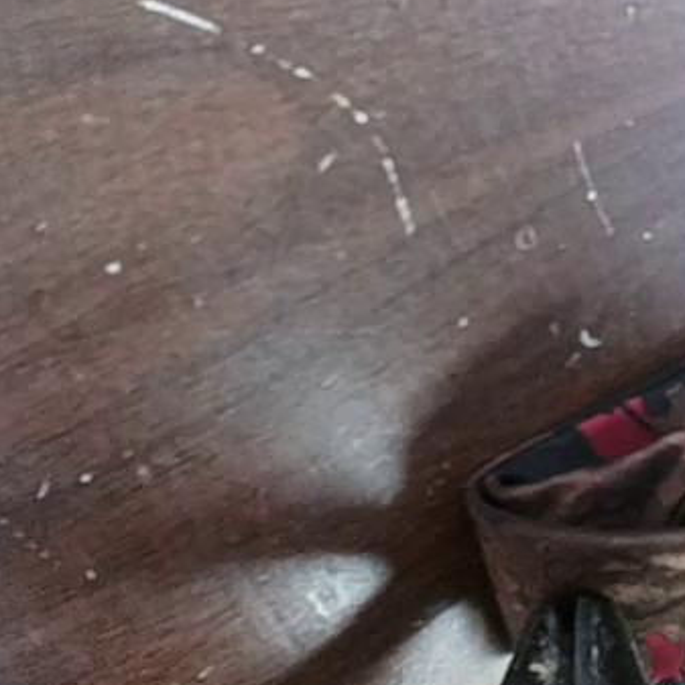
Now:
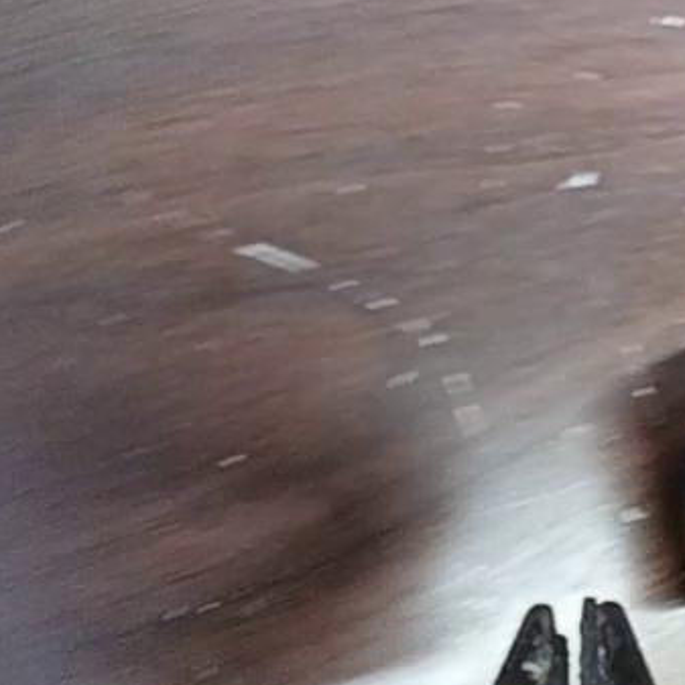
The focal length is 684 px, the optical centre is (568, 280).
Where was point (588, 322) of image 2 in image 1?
[531, 112]
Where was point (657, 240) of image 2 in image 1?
[598, 36]
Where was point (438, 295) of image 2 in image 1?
[366, 67]
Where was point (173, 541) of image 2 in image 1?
[36, 388]
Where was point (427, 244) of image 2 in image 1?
[355, 11]
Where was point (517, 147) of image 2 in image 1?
out of view
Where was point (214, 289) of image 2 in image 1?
[99, 51]
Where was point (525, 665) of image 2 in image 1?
on the gripper
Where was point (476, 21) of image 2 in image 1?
out of view
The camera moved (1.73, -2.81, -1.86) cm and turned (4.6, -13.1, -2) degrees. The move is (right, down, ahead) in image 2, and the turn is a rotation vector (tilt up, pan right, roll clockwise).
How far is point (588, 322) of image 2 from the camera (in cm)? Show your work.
Match in image 1: (531, 112)
Lens distortion: small
Corrected for the turn = (531, 112) rotated by (-4.6, 13.1, 2) degrees = (693, 169)
Shift in y = 169 - 322 = -153 px
Pixels from centre = 169 - 280 = -111 px
Depth = (focal length * move down - pixels from centre * move ahead) / shift = (684 * (-2.81) - (-111) * (-1.86)) / (-153) = (-1922.04 - 206.46) / (-153) = -2128.5 / (-153) = 13.9 cm
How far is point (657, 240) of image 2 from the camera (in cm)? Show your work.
Match in image 1: (598, 36)
Lens distortion: too large to triangulate
Depth ≈ 14.4 cm
